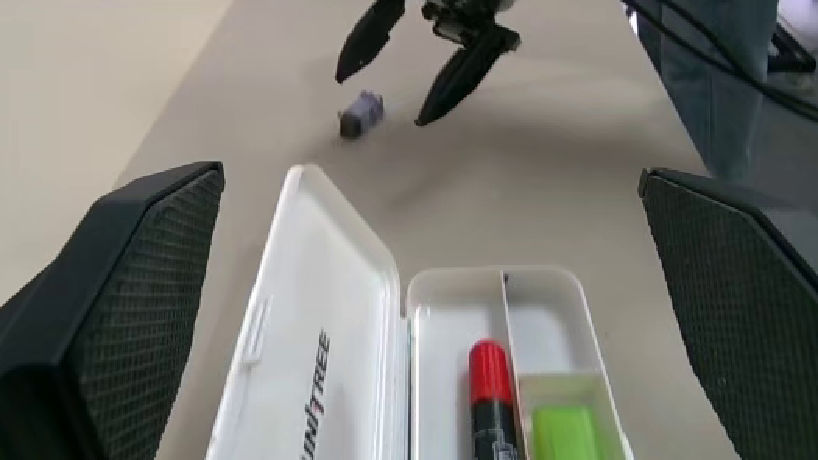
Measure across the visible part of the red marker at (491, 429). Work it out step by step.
Actual size ≈ 1.7 cm
Edge pixels: (473, 430), (515, 429)
Size in pixels = √((515 − 473)² + (430 − 429)²) = 42 px
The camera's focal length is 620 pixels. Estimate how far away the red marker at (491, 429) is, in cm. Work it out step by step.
Distance from the camera = focal length × actual size / size in pixels = 620 × 1.7 / 42 = 25.1 cm
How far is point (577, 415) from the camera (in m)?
0.245
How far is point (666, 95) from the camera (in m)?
0.443
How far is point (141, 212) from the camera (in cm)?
7.4
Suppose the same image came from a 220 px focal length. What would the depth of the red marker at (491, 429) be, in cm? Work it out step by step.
Distance from the camera = focal length × actual size / size in pixels = 220 × 1.7 / 42 = 8.9 cm
